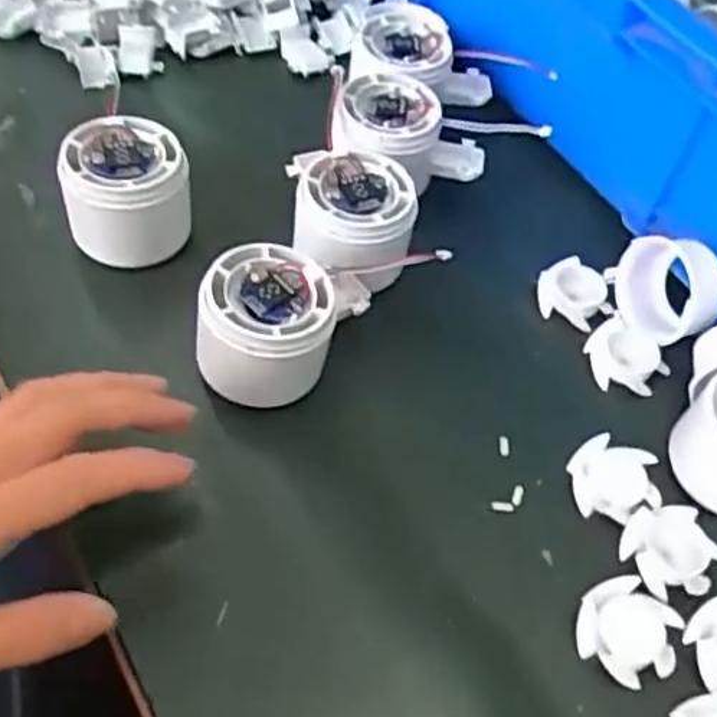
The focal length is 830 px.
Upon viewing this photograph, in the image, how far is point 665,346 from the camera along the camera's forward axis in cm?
40.9

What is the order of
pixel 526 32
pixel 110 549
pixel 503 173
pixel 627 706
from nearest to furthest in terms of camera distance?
pixel 627 706
pixel 110 549
pixel 503 173
pixel 526 32

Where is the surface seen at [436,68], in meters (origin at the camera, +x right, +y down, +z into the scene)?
(0.045, -0.164, 0.471)

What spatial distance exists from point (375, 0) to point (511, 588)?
406mm

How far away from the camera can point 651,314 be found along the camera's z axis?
1.383 ft

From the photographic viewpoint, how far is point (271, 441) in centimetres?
37.2

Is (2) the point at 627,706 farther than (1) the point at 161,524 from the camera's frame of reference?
No

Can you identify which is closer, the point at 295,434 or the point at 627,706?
the point at 627,706

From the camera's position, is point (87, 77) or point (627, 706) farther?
point (87, 77)

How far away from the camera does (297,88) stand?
0.522 m

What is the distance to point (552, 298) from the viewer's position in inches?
16.87

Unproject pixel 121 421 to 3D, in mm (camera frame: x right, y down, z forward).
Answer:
(-88, 23, 308)

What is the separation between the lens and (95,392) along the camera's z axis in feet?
1.006

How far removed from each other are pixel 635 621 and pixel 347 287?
0.194 metres

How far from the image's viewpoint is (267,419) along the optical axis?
376 mm

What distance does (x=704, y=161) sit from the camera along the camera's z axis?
41.7 cm

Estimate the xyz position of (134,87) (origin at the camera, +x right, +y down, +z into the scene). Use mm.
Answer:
(-134, -163, 503)

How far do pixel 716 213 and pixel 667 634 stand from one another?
0.219 metres

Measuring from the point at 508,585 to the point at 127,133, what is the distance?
0.273 meters

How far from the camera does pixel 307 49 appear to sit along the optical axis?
52.3cm

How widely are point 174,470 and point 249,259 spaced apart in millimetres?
109

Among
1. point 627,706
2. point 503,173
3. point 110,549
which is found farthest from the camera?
point 503,173

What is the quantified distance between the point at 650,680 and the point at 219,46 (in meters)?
0.427
